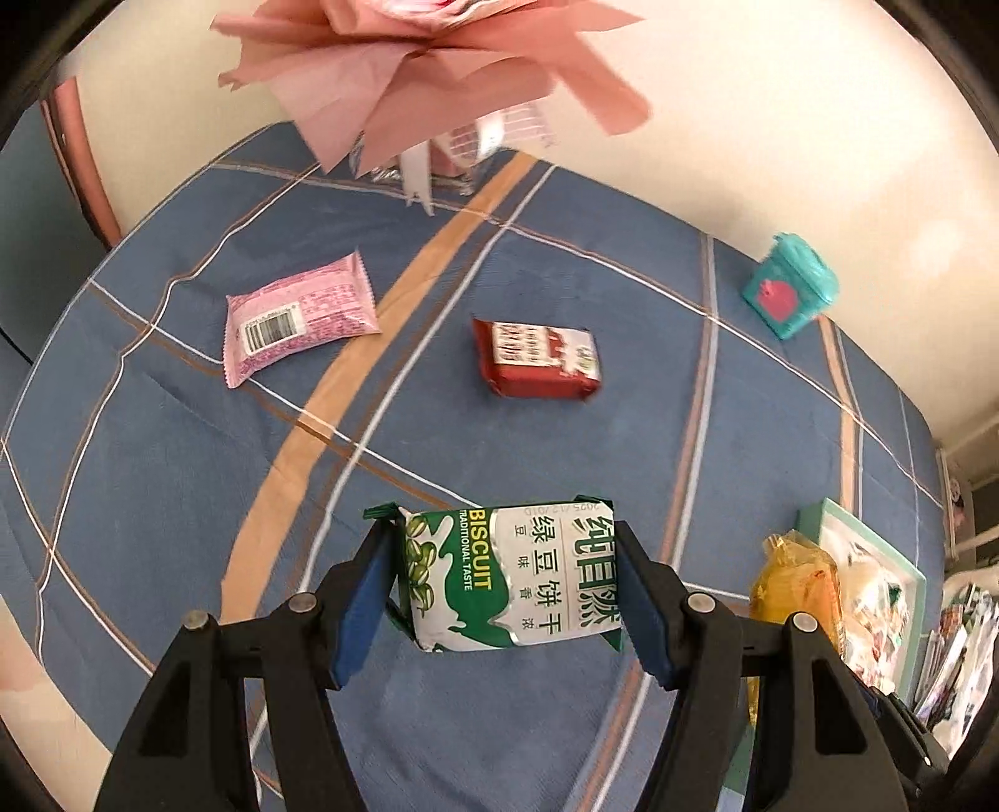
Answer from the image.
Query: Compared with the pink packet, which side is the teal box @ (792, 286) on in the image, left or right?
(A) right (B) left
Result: A
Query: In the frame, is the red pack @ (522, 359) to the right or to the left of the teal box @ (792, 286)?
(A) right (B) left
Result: B
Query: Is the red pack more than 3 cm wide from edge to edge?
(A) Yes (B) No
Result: A
